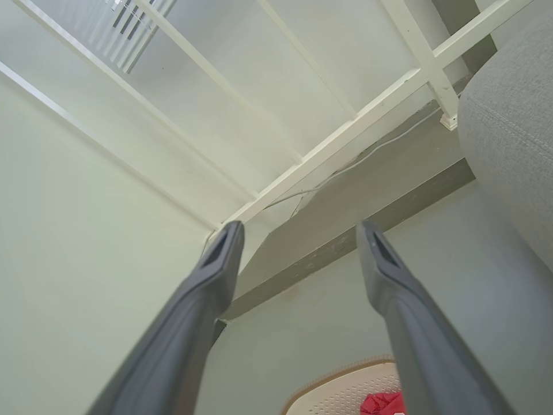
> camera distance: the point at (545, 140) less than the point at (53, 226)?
Yes.
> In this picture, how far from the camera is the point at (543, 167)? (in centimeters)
23.6
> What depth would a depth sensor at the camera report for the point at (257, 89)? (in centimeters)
93.7
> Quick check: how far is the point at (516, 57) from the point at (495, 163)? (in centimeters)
12.3
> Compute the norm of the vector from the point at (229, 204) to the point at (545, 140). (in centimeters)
91.6
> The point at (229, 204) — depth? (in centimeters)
105.0
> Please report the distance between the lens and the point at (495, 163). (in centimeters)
31.7
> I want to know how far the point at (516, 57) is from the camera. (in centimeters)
30.1
